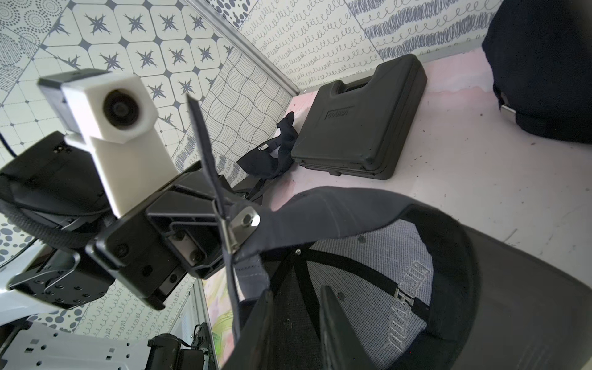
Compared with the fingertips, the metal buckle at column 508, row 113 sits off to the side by 23.9 centimetres right.
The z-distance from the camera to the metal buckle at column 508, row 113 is 23.1 centimetres.
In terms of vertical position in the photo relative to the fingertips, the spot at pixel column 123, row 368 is further down.
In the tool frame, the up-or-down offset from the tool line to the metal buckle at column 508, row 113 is 4.7 centimetres up.
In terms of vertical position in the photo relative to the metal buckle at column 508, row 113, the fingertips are further down.
